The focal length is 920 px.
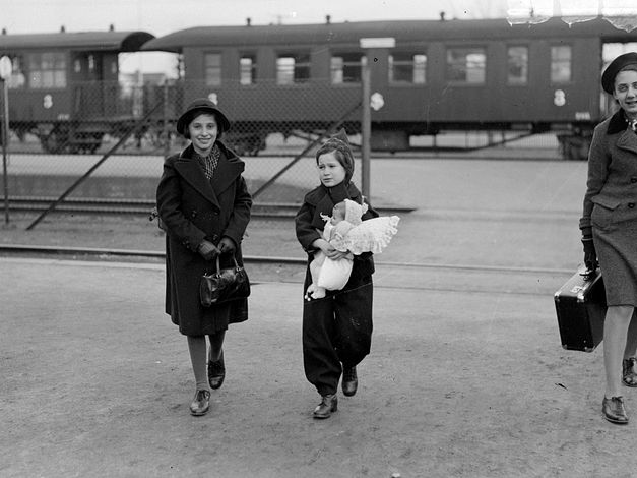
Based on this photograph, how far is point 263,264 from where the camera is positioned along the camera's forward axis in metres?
10.1

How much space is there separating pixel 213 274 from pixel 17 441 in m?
1.33

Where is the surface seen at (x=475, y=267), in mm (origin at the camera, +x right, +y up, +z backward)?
(1652, -304, -9720)

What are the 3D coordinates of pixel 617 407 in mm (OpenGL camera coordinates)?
(1528, -860, -4755)

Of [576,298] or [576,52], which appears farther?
[576,52]

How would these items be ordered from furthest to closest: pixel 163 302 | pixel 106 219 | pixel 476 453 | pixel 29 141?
pixel 29 141, pixel 106 219, pixel 163 302, pixel 476 453

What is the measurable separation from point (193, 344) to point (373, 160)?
17907 mm

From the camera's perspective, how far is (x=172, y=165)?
512cm

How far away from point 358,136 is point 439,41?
3.74 metres

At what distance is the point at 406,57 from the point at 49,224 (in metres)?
12.2

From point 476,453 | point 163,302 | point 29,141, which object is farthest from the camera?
point 29,141

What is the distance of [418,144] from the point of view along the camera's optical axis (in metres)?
31.0

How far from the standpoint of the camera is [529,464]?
4.19 meters

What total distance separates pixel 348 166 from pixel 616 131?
1413mm

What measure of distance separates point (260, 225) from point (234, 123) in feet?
34.5

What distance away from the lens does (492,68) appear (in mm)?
22931

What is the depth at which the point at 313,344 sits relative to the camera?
486cm

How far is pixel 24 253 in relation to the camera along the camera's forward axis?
10.8 m

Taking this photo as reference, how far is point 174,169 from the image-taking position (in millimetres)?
5116

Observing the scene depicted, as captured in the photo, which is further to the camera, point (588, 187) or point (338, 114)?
point (338, 114)

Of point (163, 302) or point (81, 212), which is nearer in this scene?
point (163, 302)

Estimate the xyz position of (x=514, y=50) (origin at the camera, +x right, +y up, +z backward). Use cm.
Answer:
(482, 464, -2280)

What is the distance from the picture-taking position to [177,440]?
4.54 metres
